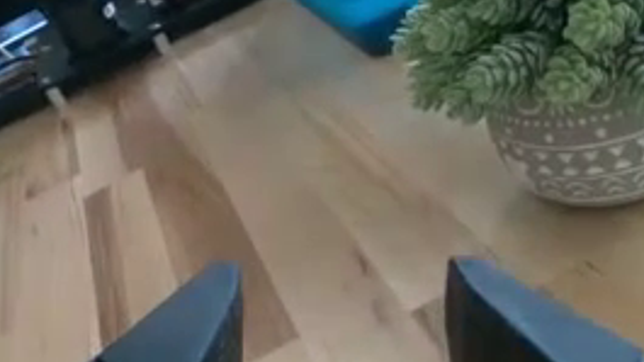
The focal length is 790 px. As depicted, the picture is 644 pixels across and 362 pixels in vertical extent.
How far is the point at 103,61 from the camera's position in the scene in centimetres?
70.2

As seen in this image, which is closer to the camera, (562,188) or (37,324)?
(562,188)

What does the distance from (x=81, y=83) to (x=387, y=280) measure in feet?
1.535

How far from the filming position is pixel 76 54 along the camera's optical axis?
709 millimetres

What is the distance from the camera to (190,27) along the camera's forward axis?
732 mm

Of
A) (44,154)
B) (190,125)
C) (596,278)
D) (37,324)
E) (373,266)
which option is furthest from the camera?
(44,154)

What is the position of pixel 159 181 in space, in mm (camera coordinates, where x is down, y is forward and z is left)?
(0, 507, 106)

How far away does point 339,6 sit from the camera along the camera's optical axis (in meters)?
0.531

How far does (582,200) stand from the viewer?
325mm

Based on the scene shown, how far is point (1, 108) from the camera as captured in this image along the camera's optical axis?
69.9 cm

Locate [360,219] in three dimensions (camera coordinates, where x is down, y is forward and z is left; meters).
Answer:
(0.019, 0.391, -0.019)

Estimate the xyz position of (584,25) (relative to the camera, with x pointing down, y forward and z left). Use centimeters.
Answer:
(-5.0, 25.6, -8.4)

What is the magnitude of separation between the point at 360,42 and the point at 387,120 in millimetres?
99

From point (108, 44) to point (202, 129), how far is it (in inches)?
8.72

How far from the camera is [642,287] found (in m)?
0.293

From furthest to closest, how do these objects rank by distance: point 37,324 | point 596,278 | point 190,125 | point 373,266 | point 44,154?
point 44,154 > point 190,125 > point 37,324 > point 373,266 > point 596,278

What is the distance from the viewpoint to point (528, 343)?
79mm

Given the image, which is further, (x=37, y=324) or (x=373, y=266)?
(x=37, y=324)

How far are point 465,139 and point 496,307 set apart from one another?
33.4cm

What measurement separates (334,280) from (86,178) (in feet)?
0.851

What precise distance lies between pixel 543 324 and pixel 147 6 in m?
0.702

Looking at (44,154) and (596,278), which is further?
(44,154)

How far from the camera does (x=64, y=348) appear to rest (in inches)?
15.42
